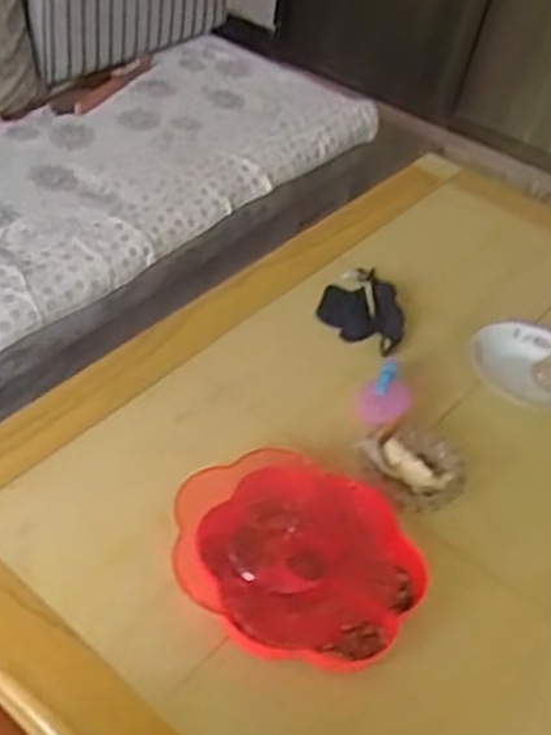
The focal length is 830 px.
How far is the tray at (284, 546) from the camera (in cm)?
102.6
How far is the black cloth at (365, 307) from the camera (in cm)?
141.2
